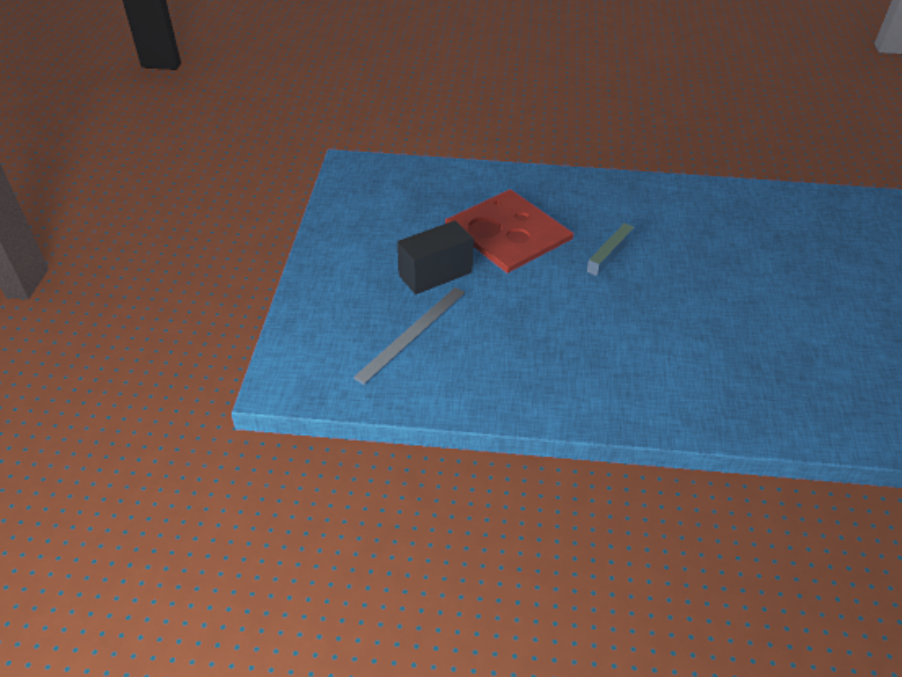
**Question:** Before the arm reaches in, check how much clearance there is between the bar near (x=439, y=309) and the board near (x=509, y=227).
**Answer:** 0.070 m

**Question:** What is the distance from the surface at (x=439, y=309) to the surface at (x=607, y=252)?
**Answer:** 0.239 m

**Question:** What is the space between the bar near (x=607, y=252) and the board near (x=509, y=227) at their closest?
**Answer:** 0.049 m

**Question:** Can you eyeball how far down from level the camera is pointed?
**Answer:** 44°

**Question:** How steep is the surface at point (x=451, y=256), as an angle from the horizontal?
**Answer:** 89°

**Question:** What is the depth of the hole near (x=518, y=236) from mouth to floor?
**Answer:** 0.004 m

